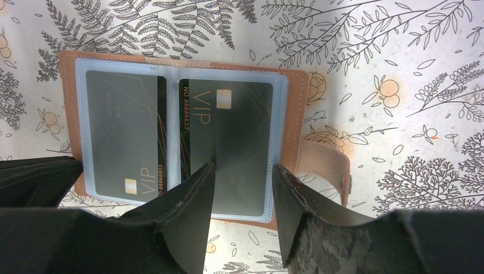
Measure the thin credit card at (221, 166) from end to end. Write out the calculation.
Real size ≈ 8.8 cm
Opposite edges: (219, 214), (226, 81)
Size in pixels = √((226 - 219)² + (214 - 81)²) = 133 px
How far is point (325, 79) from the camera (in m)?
0.144
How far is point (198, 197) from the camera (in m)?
0.097
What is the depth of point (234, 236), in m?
0.178
